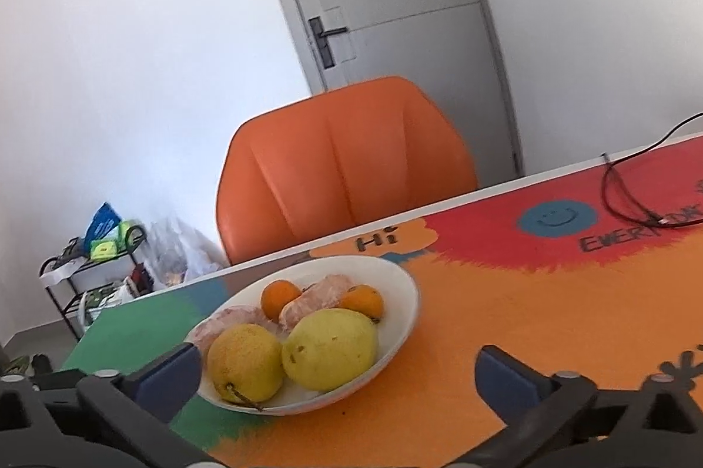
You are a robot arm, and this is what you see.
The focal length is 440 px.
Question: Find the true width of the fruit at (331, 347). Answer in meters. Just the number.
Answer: 0.070

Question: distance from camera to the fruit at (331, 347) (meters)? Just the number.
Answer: 0.281

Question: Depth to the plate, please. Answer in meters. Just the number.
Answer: 0.371

